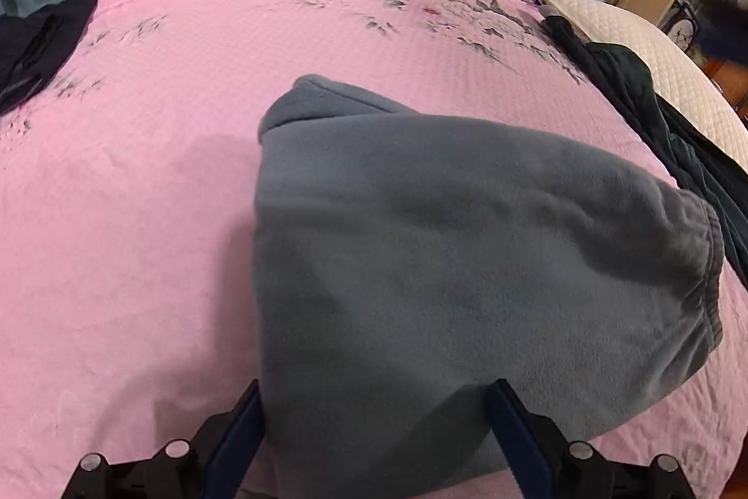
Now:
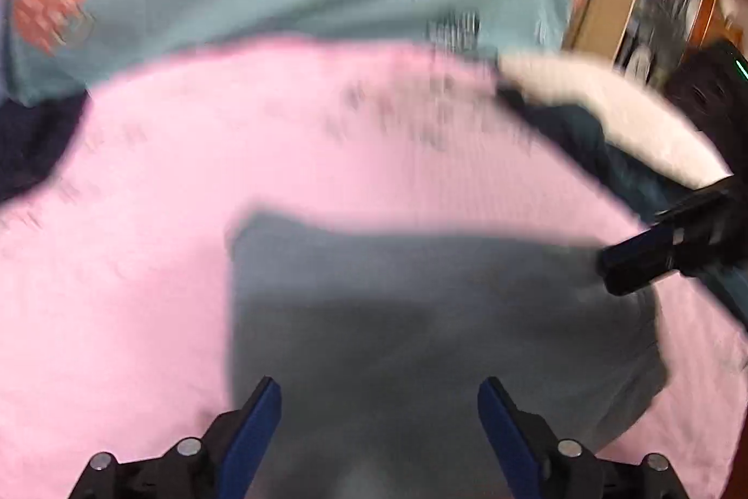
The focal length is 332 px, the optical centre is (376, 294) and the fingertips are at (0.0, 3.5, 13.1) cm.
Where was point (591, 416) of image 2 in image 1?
[659, 359]
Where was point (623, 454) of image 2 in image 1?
[668, 411]
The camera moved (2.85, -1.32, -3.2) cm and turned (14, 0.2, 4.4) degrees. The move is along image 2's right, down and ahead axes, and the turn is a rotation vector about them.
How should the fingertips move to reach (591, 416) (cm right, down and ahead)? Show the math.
In image 1: (659, 359)
Lens distortion: too large to triangulate
Depth ≈ 15.2 cm
Right of the camera ≈ 12.4 cm
Down from the camera ≈ 7.0 cm
Offset = (right, down, depth) − fingertips = (12.4, 7.0, 15.2) − (0.0, 3.5, 13.1) = (12.4, 3.5, 2.1) cm
Between the fingers? no
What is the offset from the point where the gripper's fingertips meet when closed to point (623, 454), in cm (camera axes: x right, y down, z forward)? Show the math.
In image 1: (668, 411)
Lens distortion: too large to triangulate
Depth ≈ 15.3 cm
Right of the camera ≈ 16.2 cm
Down from the camera ≈ 10.5 cm
Offset = (right, down, depth) − fingertips = (16.2, 10.5, 15.3) − (0.0, 3.5, 13.1) = (16.2, 7.0, 2.2) cm
Between the fingers? no
